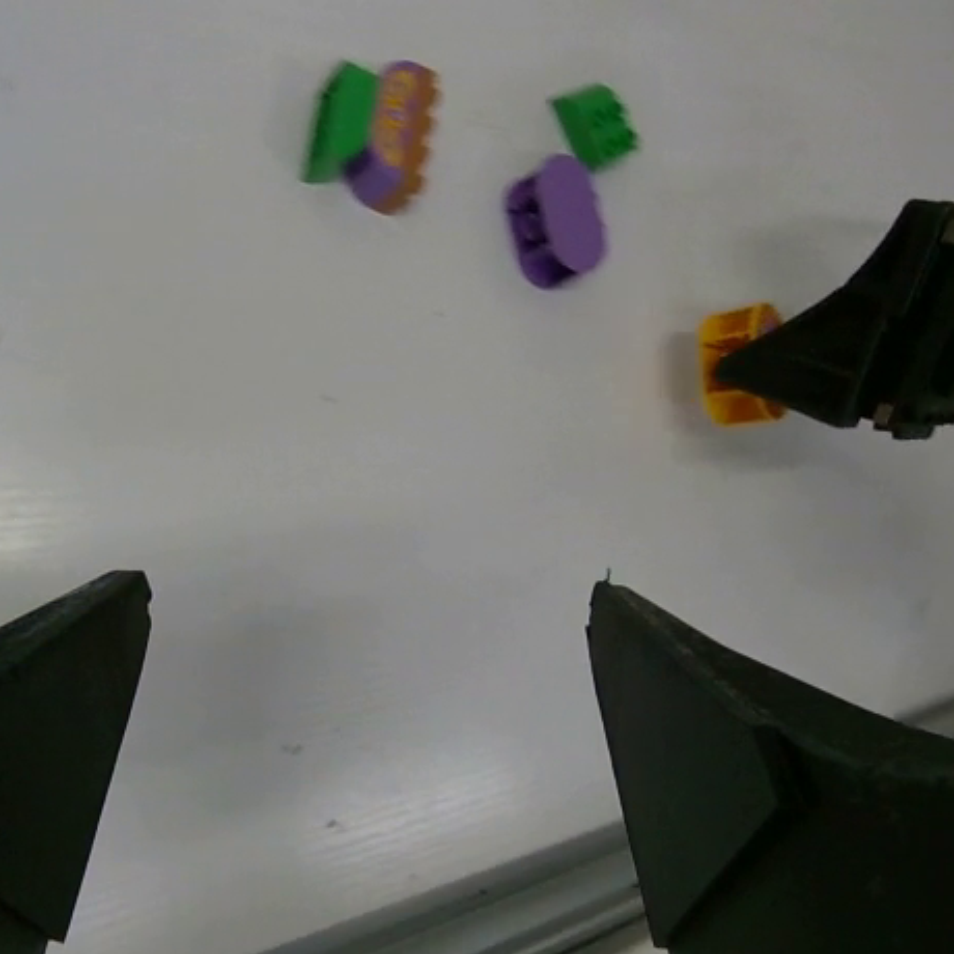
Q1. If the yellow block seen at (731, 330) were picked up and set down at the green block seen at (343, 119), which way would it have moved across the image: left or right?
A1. left

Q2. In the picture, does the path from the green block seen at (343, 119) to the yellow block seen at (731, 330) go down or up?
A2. down

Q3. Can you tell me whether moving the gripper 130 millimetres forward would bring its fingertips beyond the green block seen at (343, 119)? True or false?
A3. false

